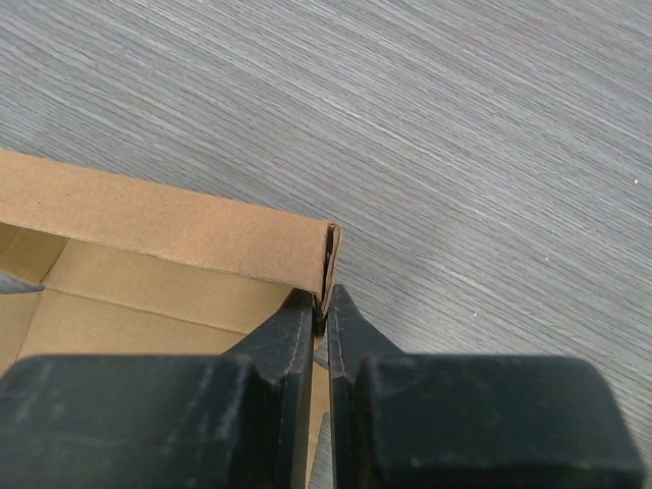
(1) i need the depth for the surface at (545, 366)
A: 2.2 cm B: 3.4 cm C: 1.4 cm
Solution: B
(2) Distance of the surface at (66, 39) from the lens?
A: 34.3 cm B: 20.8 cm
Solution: B
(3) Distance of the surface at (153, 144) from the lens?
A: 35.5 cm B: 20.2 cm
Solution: B
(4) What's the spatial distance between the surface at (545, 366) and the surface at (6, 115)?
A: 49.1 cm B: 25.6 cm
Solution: B
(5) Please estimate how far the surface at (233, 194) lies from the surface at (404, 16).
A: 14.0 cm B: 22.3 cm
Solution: A
